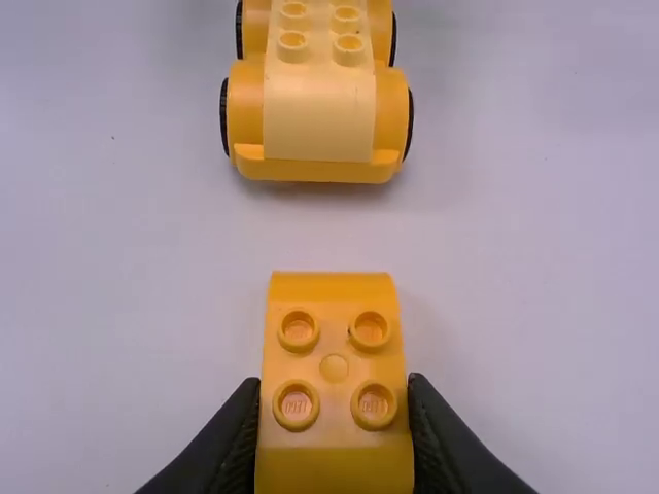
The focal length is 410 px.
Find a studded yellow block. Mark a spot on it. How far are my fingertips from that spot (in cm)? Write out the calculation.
Where the fingertips would meet: at (333, 399), depth: about 9.5 cm
Studded yellow block: at (335, 436), depth: about 8.1 cm
Forward = object depth - fingertip depth = 8.1 - 9.5 = -1.4 cm
Right of the fingertips: about 0.0 cm
Down from the fingertips: about 0.3 cm
Straight-line distance = sqrt(forward^2 + right^2 + down^2) = sqrt((-1.4)^2 + 0.0^2 + 0.3^2) = 1.4 cm
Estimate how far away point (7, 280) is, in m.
0.117
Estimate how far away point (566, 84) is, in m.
0.183
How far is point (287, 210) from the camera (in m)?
0.136
